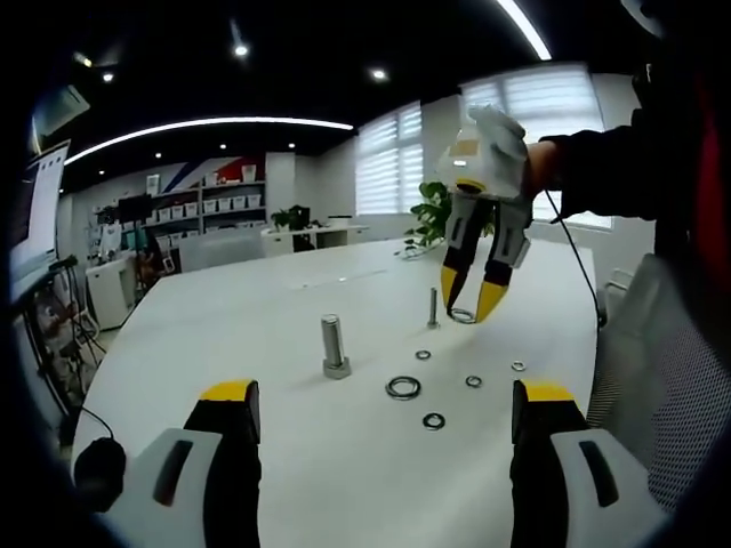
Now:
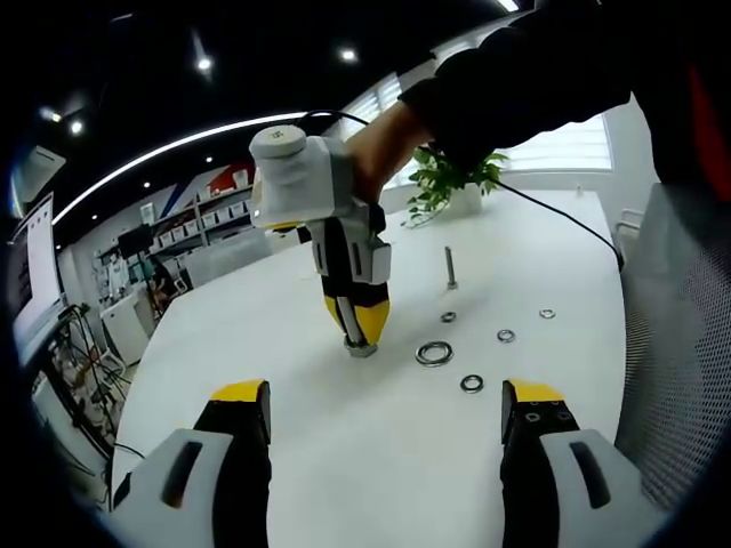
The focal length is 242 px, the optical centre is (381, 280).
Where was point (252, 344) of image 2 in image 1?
[232, 344]
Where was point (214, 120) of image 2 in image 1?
[237, 109]
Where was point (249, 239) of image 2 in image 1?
[245, 235]
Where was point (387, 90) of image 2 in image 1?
[408, 117]
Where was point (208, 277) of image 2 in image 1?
[199, 264]
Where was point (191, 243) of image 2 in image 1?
[187, 225]
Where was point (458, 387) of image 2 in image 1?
[421, 423]
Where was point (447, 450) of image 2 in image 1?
[401, 477]
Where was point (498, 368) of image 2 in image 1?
[461, 409]
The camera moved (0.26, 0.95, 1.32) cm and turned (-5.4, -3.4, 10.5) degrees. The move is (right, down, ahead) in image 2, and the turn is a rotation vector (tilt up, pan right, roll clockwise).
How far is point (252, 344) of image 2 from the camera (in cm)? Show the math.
Same point in image 1: (232, 344)
Lens distortion: too large to triangulate
Estimated depth ≈ 30.0 cm
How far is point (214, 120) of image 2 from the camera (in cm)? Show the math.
Same point in image 1: (237, 109)
Lens distortion: too large to triangulate
Estimated depth ≈ 270.9 cm
